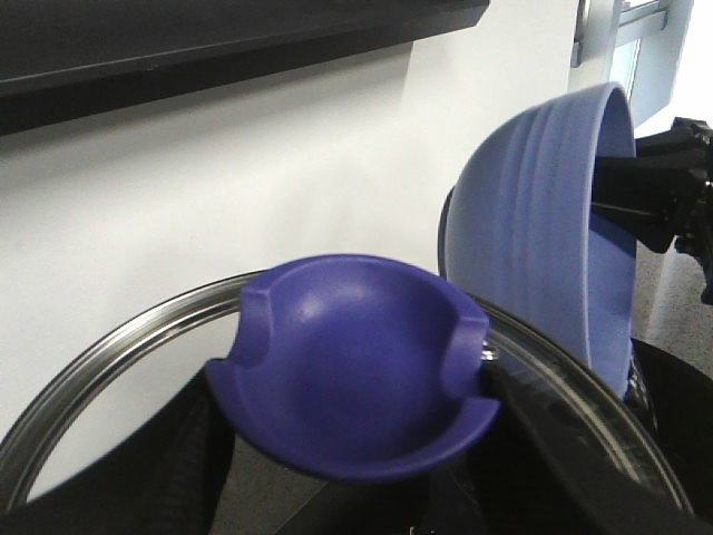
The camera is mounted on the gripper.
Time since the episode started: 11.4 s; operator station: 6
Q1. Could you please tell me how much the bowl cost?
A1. Sorry, the photo can't show that.

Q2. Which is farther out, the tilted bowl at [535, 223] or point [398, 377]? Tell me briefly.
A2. Farther: the tilted bowl at [535, 223]

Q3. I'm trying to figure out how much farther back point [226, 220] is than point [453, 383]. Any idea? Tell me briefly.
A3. Roughly 11.7in farther from the camera.

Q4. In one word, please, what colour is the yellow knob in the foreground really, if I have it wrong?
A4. Purple

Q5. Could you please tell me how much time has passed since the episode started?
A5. 11.4 s

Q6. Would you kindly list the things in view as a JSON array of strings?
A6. ["clear lid with a metal rim", "purple knob", "light blue bowl", "black gripper parts", "white surface", "long black bar-like object"]

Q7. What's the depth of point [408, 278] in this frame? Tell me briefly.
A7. Depth: 5.2in.

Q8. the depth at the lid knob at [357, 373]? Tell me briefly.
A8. 4.6in.

